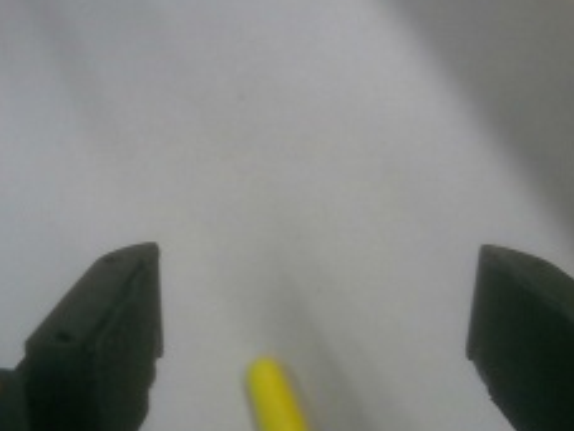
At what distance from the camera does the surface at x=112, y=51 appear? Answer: Around 20.4cm.
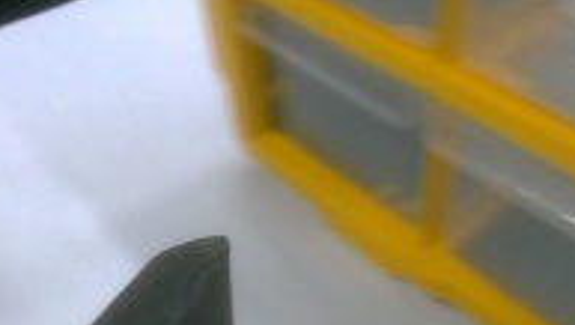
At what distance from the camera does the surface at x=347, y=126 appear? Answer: Around 31.2cm.
